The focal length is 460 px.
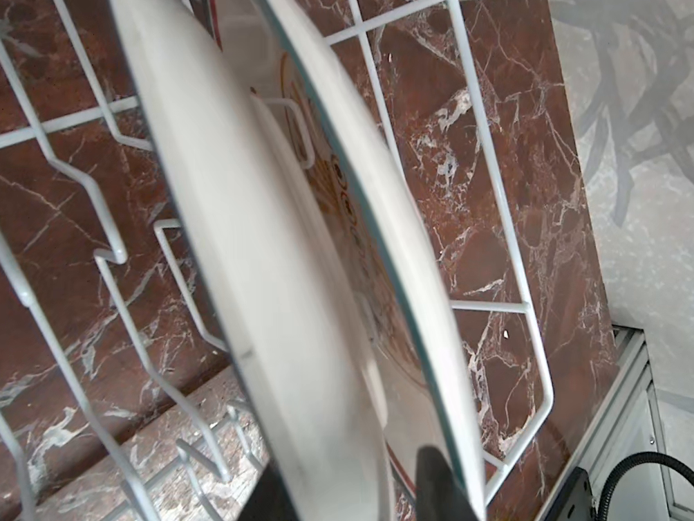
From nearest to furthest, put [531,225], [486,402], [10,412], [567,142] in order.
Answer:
[10,412]
[486,402]
[531,225]
[567,142]

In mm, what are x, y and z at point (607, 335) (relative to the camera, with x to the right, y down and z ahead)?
(314, 81, 565)

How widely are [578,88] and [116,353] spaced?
55.4 centimetres

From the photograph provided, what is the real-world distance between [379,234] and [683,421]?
30.13 inches

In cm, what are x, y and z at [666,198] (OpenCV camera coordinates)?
(37.4, -7.0, 53.2)

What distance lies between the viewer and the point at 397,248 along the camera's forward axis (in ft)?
0.258

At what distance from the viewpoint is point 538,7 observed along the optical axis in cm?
43.5

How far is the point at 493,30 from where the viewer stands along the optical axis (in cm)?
39.3

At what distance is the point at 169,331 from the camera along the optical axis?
9.37 inches

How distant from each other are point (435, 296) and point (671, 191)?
22.69 inches

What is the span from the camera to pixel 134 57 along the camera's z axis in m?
0.072

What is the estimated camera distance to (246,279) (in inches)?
2.70

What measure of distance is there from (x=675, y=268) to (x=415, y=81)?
0.439 meters

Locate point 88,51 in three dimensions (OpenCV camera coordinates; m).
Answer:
(-0.116, -0.088, 0.203)

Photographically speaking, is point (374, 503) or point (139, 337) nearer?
point (374, 503)

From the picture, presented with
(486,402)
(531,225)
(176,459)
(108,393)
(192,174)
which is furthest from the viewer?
(531,225)

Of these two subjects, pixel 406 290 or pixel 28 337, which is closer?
pixel 406 290

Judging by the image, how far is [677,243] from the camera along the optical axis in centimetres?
54.8

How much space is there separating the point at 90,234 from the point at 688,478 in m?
0.547

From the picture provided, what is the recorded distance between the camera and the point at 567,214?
1.614ft

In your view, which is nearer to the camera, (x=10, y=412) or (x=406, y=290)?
(x=406, y=290)

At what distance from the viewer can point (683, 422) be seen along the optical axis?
2.156ft

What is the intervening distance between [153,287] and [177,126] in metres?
0.179
